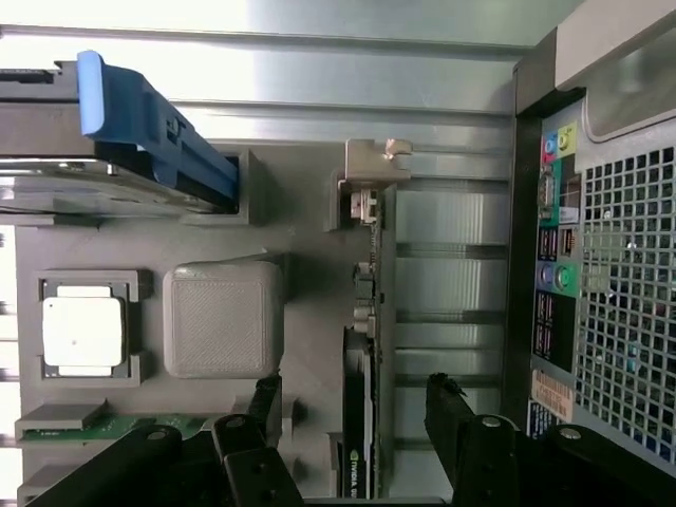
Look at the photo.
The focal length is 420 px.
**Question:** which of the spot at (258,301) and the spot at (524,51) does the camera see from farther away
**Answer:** The spot at (524,51).

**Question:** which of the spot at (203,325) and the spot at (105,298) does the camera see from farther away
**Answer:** The spot at (105,298).

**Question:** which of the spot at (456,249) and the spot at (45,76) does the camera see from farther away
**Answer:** The spot at (456,249).

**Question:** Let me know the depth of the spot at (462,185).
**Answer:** Approximately 24.9 cm.

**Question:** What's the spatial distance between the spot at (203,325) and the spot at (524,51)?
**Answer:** Approximately 24.8 cm.

